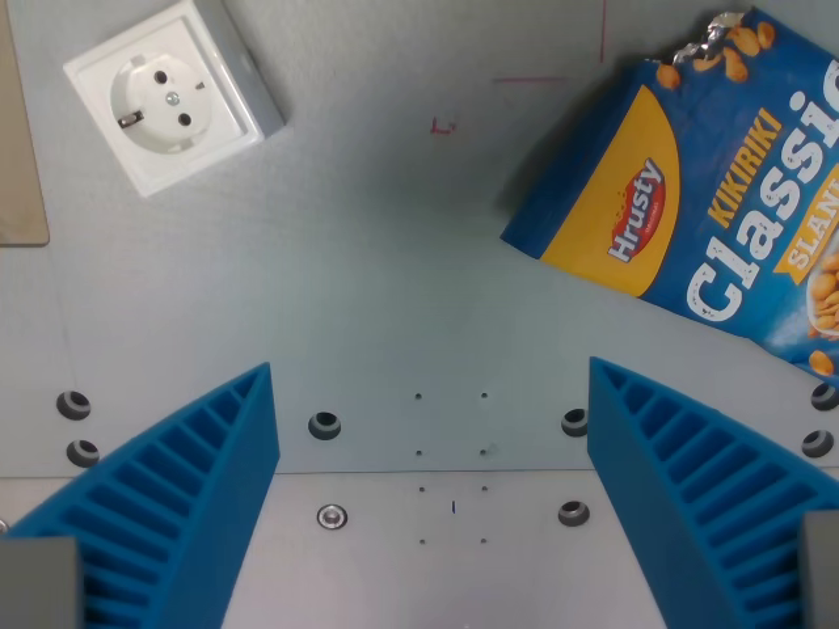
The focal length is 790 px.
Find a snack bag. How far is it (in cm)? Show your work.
Pixel: (695, 197)
Endpoints: (671, 310), (794, 32)
Span in pixels = √((794 − 671)² + (310 − 32)²) = 304 px
Actual span ≈ 13.0 cm
Distance = focal length × actual span ÷ span in pixels = 790 × 13.0 ÷ 304 = 33.8 cm
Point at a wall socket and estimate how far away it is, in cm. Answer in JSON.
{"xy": [173, 95], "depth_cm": 33.6}
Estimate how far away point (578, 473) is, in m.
0.452
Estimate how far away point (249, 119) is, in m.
0.329
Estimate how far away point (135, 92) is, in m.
0.334
